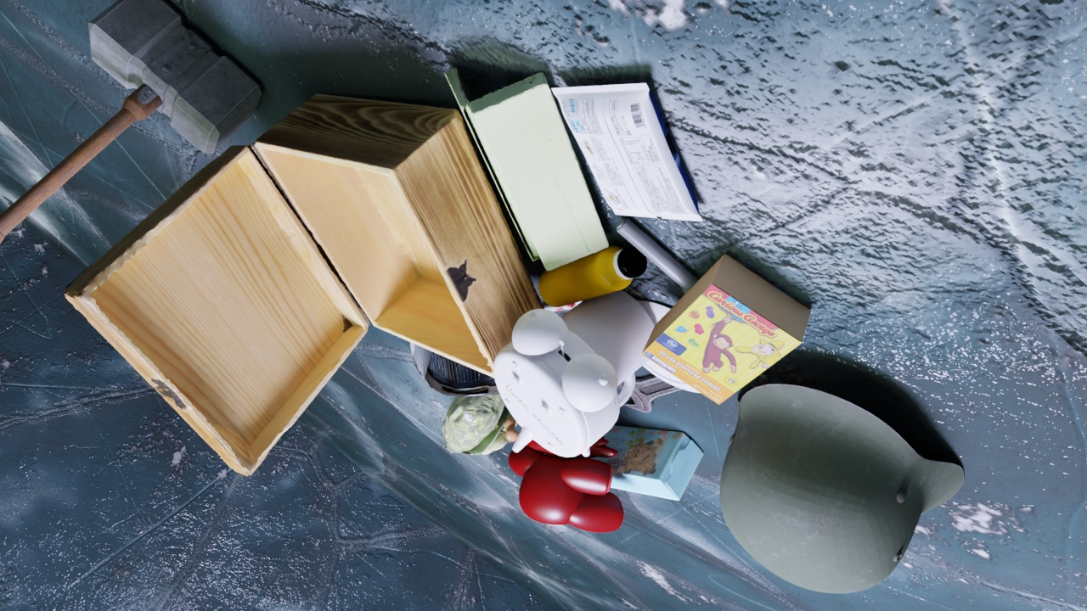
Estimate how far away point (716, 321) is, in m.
0.675
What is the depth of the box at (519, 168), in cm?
68.8
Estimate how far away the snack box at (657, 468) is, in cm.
105.6
